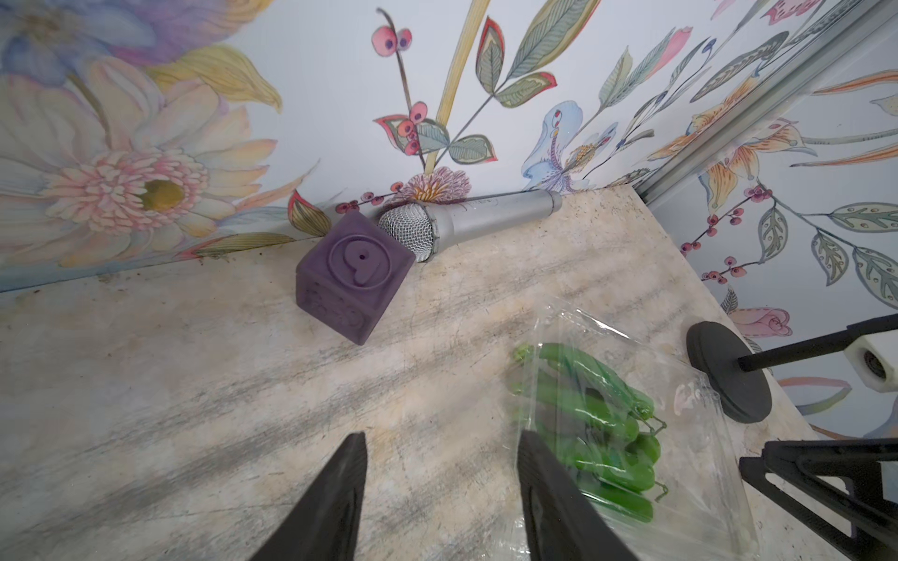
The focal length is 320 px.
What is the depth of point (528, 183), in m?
0.348
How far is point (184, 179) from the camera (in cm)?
16.1
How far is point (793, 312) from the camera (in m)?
0.453
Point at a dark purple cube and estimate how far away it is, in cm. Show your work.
Position in the image: (353, 269)
Endpoints: (320, 320), (379, 228)
Span in the image = sqrt((379 - 320)^2 + (320 - 228)^2) = 109 px
Real span: about 7.2 cm
Depth = focal length * real span / span in the image = 320 * 7.2 / 109 = 21.1 cm
